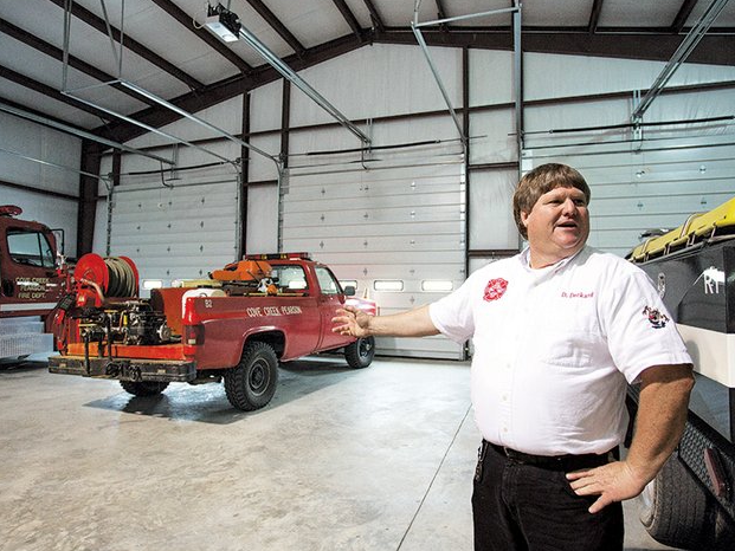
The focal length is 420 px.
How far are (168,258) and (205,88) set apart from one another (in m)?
4.80

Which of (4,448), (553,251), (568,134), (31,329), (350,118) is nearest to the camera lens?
(553,251)

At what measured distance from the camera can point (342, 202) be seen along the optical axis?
10.2m

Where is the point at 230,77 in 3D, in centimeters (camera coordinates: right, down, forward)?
(-368, -530, 1160)

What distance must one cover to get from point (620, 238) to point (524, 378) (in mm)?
8448

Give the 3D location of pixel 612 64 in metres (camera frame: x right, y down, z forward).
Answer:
(4.94, -4.24, 8.58)

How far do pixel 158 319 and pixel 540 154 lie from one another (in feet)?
25.6

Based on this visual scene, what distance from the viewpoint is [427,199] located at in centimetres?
951

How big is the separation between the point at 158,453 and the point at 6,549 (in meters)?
1.36

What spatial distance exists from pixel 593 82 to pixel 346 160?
5.51 metres

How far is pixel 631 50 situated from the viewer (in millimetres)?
8455

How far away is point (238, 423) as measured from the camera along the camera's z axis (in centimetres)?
442

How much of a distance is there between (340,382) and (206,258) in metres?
6.51

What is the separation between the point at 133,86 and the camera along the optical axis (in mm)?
6974

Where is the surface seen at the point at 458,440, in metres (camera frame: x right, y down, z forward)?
(0.86, 1.56, 3.90)

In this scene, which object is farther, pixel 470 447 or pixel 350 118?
pixel 350 118

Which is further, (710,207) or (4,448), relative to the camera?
(710,207)

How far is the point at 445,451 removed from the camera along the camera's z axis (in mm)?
3641

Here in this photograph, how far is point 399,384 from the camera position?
651 centimetres

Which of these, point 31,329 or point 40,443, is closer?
point 40,443

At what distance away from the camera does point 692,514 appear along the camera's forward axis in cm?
202

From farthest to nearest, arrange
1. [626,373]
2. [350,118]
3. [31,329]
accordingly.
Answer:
[350,118] > [31,329] > [626,373]

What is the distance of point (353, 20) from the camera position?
9.64m
